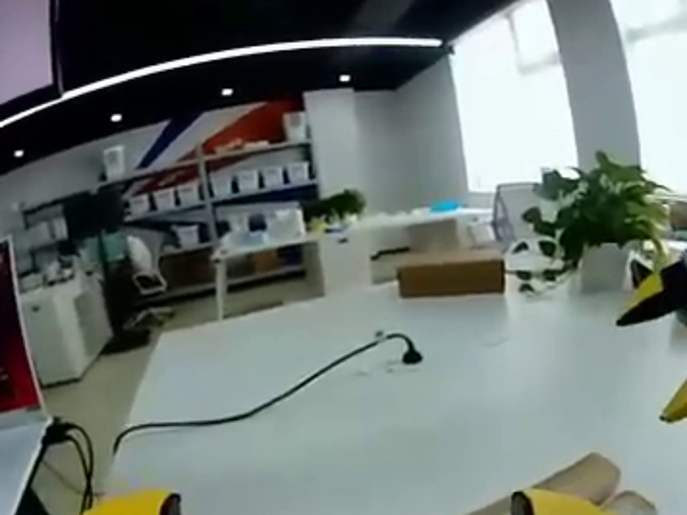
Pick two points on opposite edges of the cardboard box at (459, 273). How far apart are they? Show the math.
Real size ≈ 29.9 cm
Edge pixels: (398, 273), (504, 273)
Size in the image = 504 − 398 = 106 px
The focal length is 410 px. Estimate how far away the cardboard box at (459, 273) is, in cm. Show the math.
Distance from the camera = focal length × real size ÷ size in the image = 410 × 29.9 ÷ 106 = 115.7 cm
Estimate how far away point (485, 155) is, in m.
4.163
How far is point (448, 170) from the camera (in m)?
4.893
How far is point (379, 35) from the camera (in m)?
4.060
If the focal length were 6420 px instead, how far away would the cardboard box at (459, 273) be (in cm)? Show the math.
Distance from the camera = focal length × real size ÷ size in the image = 6420 × 29.9 ÷ 106 = 1810.9 cm
